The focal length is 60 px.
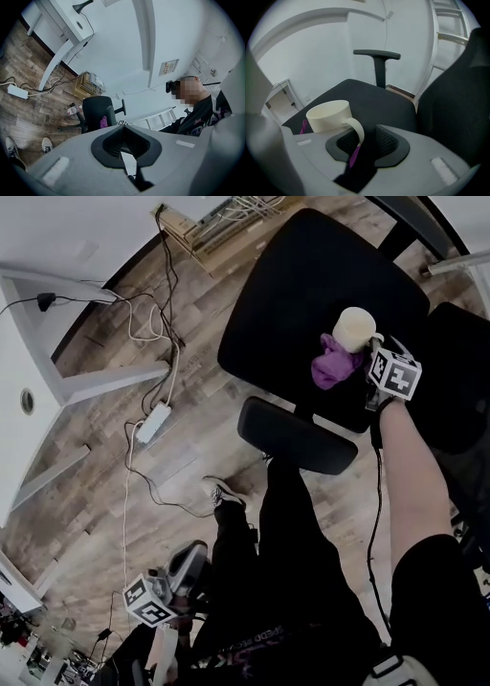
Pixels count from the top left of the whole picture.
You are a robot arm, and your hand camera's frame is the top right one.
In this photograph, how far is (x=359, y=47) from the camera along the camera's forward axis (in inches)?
27.82

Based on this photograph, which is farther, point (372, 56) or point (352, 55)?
point (352, 55)

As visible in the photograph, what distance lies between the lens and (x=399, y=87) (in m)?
1.118

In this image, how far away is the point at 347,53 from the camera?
0.701 meters

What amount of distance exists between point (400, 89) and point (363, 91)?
1095 mm

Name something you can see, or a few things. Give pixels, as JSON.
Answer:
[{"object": "cup", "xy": [330, 115]}, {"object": "purple cloth", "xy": [355, 155]}]

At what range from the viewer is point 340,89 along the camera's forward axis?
0.297m

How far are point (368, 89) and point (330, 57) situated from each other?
76.9cm

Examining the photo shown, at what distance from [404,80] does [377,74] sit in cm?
93.9

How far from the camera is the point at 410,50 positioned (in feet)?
1.985

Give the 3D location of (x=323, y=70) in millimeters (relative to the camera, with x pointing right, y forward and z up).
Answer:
(-611, 621, 359)

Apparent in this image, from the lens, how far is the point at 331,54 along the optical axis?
0.587 meters

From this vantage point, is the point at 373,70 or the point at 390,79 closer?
the point at 373,70

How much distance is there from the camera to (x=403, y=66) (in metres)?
0.834

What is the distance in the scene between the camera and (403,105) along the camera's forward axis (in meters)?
0.209

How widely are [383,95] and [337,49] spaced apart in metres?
0.873

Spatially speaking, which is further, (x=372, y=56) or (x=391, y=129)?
(x=372, y=56)

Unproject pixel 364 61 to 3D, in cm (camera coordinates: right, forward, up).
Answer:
(-5.8, 84.8, 56.6)
